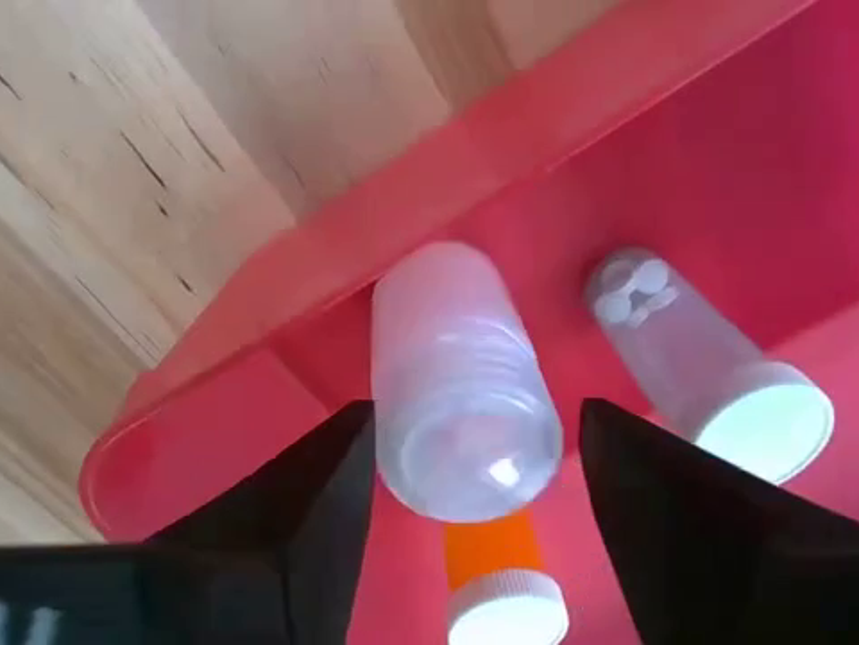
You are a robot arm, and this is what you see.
Query: Suppose a robot must pull the white cap at (759, 423), not push it, so it ends up further off-centre in the image. Which side of the white cap at (759, 423) should the gripper hold, left or right?
Result: right
Query: To stack the white cap at (759, 423) on top of the small whitish translucent medicine bottle at (467, 429), which way across the picture must the white cap at (759, 423) be moved, left or right?
Result: left
